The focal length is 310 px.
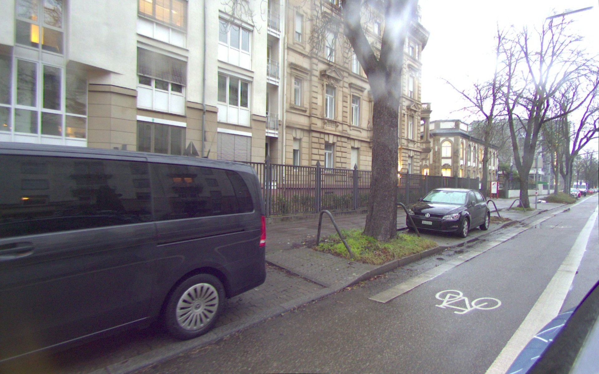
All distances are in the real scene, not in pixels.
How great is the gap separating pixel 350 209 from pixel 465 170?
34917 millimetres

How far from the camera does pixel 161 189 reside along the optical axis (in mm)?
2983

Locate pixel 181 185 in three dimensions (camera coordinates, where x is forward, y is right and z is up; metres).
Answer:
(3.06, -1.12, -0.02)

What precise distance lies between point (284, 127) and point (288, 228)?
1057 cm

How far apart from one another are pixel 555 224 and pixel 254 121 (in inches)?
566

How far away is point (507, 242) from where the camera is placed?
857cm

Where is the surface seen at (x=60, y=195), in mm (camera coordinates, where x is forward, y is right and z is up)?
(2416, -1833, -88)

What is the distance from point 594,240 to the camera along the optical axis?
8.53 m

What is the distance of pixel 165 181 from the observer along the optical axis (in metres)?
2.96

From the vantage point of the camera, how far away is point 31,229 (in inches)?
91.2

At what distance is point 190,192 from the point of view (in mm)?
3145

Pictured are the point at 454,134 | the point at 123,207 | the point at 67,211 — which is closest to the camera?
the point at 67,211

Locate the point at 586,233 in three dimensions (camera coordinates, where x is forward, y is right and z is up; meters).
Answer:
(9.74, 9.14, -1.53)

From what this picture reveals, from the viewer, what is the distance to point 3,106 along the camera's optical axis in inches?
418

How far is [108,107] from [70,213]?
11729mm

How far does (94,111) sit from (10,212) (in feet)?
39.2

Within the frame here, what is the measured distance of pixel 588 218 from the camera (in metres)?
14.7

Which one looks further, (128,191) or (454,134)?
(454,134)

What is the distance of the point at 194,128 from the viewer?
48.1 feet

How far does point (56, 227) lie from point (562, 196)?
4151 centimetres

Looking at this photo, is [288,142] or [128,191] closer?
[128,191]

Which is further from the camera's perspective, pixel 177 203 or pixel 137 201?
pixel 177 203

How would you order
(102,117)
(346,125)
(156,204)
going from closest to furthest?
(156,204), (102,117), (346,125)
